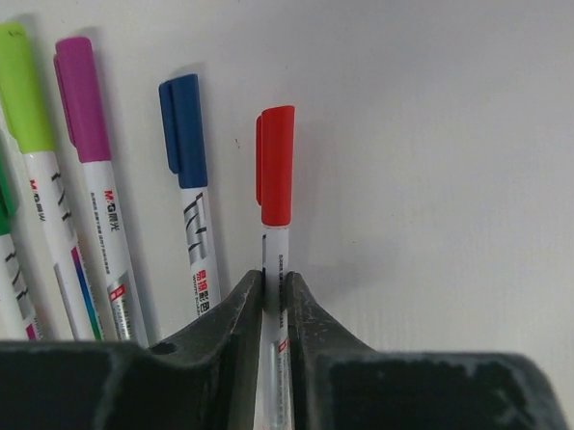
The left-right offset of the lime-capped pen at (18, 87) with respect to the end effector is 3.7 inches left.
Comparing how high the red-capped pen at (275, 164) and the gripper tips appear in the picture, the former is higher.
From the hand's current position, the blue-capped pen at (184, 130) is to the left.
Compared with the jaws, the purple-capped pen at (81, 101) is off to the left.
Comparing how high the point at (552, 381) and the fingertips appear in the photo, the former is lower.
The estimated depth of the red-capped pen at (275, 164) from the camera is 4.7 inches.
